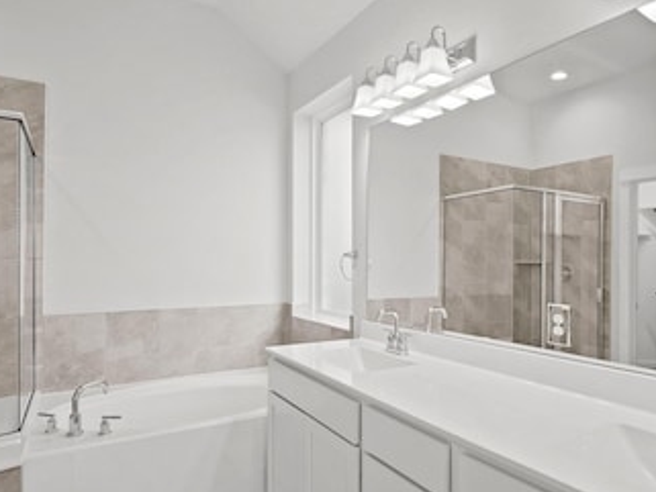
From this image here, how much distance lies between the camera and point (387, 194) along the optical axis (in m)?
2.54

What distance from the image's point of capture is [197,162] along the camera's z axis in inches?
134

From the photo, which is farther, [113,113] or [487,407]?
[113,113]

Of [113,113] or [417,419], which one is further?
[113,113]

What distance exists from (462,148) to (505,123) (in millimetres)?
250

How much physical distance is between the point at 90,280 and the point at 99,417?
28.9 inches

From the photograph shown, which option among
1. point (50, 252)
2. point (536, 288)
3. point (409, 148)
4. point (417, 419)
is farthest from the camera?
point (50, 252)

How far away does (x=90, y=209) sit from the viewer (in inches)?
123

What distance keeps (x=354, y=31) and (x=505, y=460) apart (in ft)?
7.90

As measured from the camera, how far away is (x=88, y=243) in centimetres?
312

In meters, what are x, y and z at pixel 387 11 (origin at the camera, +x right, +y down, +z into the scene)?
(0.30, -1.11, 2.58)

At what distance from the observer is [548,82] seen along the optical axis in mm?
1655

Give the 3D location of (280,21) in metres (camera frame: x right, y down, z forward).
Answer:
(-0.24, -1.29, 3.23)

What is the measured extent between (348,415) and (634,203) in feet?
3.51

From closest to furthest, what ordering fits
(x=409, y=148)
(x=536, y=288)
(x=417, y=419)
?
(x=417, y=419)
(x=536, y=288)
(x=409, y=148)

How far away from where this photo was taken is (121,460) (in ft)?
7.83

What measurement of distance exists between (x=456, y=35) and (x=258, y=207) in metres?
1.84

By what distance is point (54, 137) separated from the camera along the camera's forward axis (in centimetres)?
307

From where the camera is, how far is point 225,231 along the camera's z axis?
3.48 m

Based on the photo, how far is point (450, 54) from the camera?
2.12 meters

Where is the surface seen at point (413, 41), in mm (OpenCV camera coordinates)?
(392, -892, 2367)

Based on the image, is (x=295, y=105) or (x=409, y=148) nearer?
(x=409, y=148)

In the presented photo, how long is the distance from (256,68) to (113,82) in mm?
857
